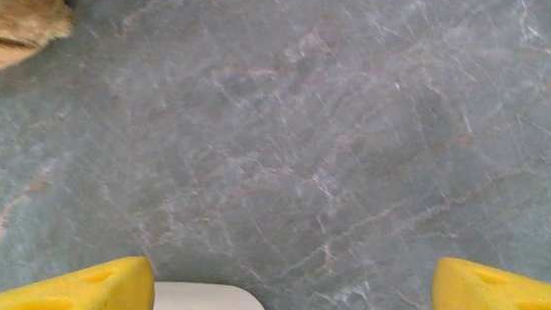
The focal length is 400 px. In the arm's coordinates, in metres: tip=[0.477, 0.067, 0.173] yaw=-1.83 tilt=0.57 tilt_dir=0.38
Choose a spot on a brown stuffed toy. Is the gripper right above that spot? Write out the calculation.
Brown stuffed toy: pixel (16, 8)
Where the gripper would land: (382, 185)
Error right in the image ≈ -0.230 m
Error up in the image ≈ 0.115 m
Image right, in the arm's axes = (cos(yaw), sin(yaw)) = (cos(-1.83), sin(-1.83)) = (-0.256, -0.967)
Image up, in the arm's axes = (-sin(yaw), cos(yaw)) = (0.967, -0.256)
Move = error right × image right + error up × image up = -0.230 × (-0.256, -0.967) + 0.115 × (0.967, -0.256) = (0.170, 0.193) m
Goal = tip + move = (0.477, 0.067) + (0.170, 0.193) = (0.647, 0.260) m
Distance to move = √(0.170² + 0.193²) = 0.257 m
Lined up (within 0.02 m)? 0.257 ≥ 0.02, so no
